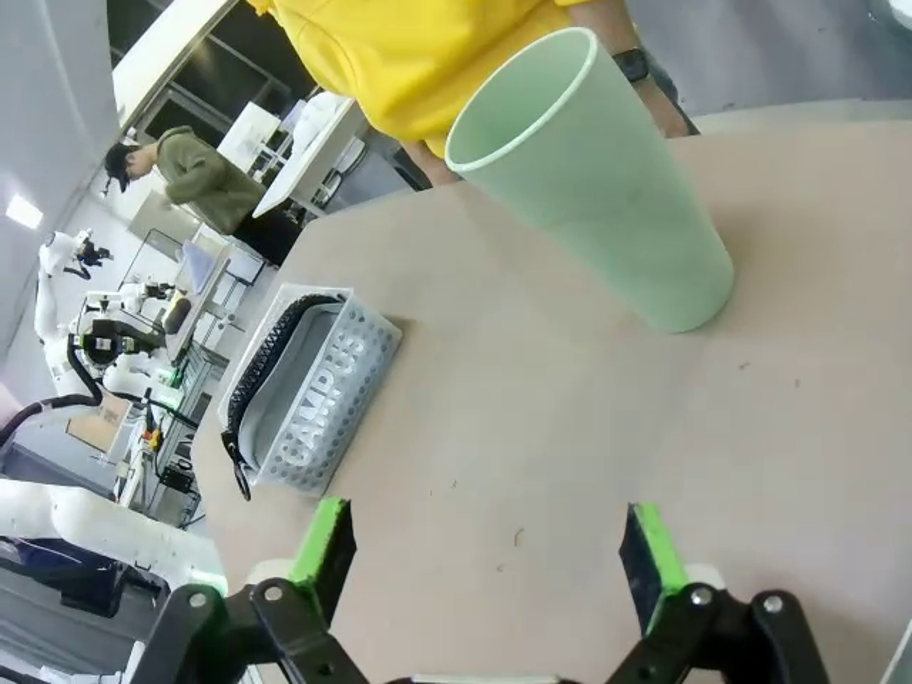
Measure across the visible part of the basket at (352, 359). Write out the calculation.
Actual span ≈ 20.5 cm
Opposite edges: (253, 485), (350, 291)
Apparent span = √((350 - 253)² + (485 - 291)²) = 217 px
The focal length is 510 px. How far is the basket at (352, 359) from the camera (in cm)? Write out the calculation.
Distance from the camera = focal length × actual span / apparent span = 510 × 20.5 / 217 = 48.2 cm
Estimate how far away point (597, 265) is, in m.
0.240
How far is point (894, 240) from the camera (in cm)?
19.0
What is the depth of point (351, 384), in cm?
49.5
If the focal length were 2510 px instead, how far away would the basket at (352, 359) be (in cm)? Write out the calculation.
Distance from the camera = focal length × actual span / apparent span = 2510 × 20.5 / 217 = 237.1 cm
